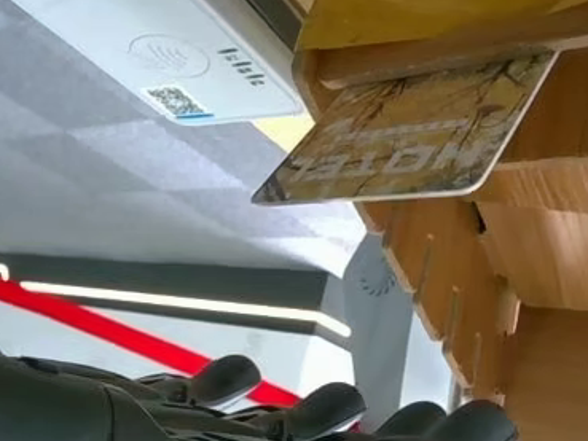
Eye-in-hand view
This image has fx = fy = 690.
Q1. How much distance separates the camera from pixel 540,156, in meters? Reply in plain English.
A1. Looks like 0.16 m.

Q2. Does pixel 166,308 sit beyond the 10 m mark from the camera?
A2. No

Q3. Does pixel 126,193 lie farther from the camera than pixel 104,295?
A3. No

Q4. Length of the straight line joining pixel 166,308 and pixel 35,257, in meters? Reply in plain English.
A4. Somewhere around 1.48 m.

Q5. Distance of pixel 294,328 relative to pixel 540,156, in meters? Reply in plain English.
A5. Close to 3.43 m.

